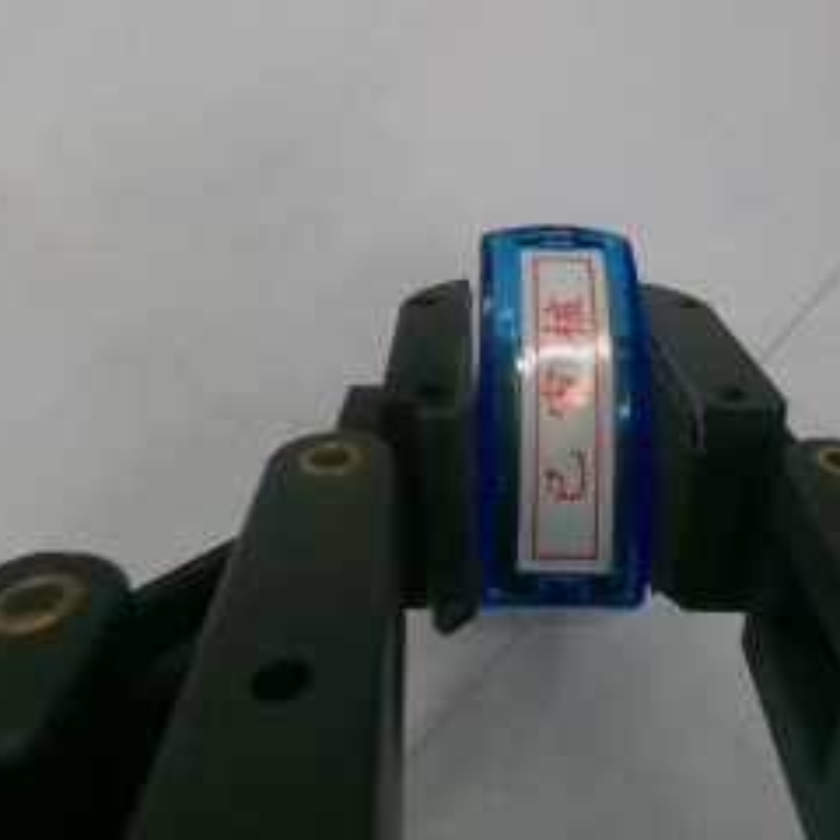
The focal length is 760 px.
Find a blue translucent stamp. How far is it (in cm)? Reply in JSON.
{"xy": [561, 358], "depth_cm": 10.0}
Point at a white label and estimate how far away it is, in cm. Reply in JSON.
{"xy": [565, 407], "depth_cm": 10.0}
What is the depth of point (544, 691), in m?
0.138
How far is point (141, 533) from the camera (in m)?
0.143
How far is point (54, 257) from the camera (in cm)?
16.0
